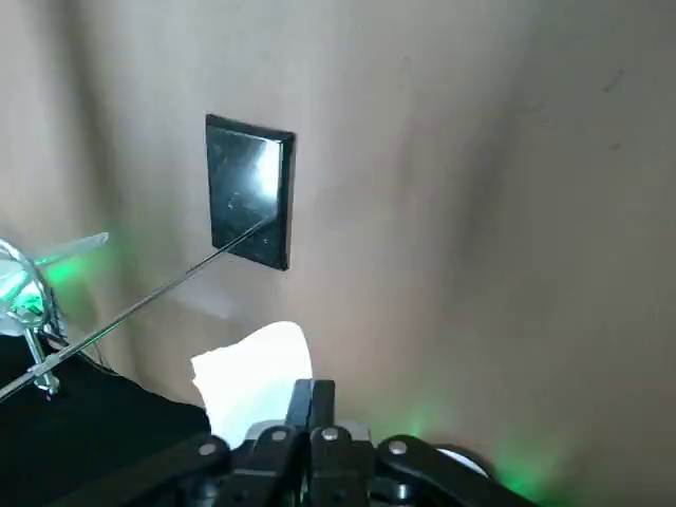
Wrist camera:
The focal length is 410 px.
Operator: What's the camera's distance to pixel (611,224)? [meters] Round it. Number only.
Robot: 0.42
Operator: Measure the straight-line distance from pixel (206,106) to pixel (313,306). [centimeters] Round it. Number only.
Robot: 33
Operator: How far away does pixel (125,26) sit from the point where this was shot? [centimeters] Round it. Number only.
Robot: 55
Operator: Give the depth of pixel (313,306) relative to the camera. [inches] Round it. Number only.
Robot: 25
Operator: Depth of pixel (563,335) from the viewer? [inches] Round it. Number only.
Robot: 20
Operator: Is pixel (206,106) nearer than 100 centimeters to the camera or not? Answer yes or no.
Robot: Yes
